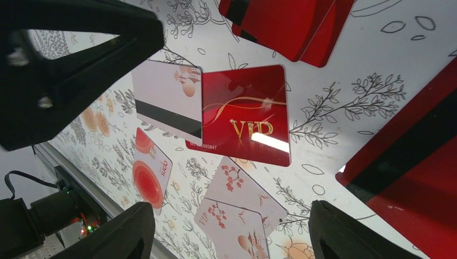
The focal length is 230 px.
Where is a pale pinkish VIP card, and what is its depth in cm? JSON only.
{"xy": [234, 189], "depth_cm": 15.8}
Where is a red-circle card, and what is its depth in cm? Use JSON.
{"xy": [153, 164], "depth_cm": 22.0}
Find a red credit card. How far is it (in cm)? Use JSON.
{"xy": [243, 93], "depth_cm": 13.0}
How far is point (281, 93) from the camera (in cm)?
11.6
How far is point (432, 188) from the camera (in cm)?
8.7
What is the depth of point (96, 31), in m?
0.098
